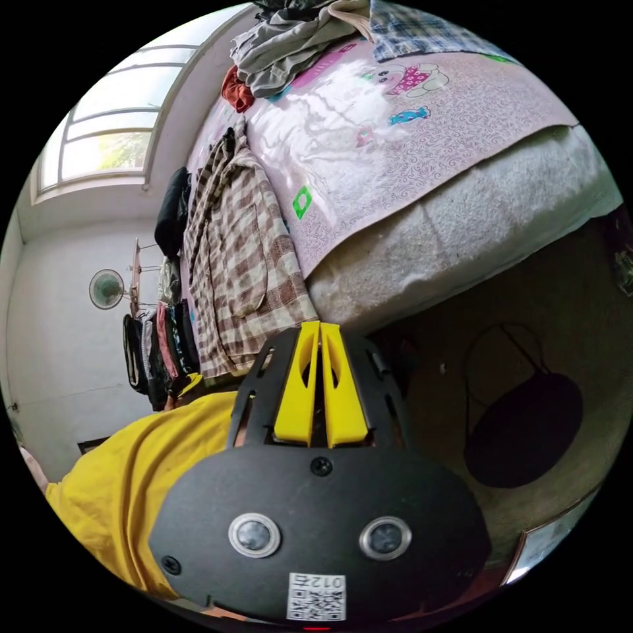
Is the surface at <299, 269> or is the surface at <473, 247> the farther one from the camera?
surface at <299, 269>
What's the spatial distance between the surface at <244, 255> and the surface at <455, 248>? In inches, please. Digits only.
12.5
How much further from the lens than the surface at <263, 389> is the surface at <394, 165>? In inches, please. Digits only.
2.1
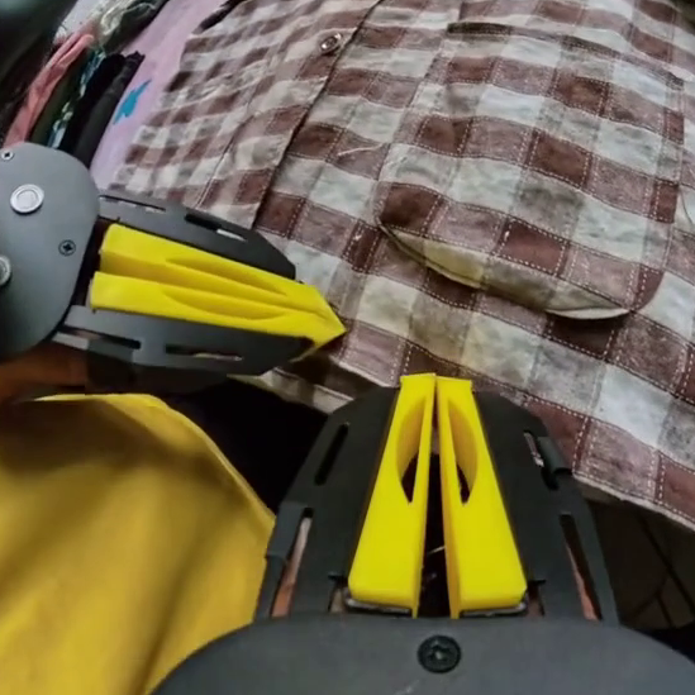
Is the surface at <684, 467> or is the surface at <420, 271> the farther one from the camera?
surface at <420, 271>
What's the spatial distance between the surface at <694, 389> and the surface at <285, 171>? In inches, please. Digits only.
11.2
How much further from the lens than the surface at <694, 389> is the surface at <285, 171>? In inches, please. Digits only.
5.0
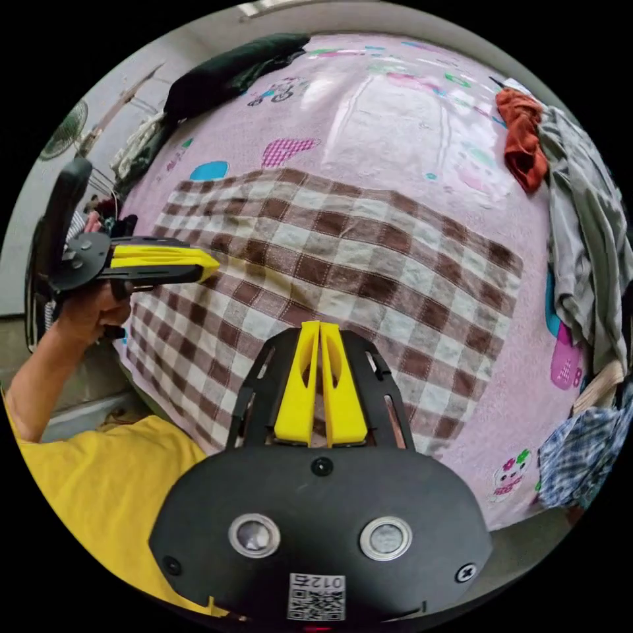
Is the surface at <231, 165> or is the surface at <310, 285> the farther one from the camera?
surface at <231, 165>
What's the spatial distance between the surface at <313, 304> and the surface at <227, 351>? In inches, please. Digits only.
4.8
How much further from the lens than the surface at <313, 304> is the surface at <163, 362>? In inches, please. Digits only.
2.0
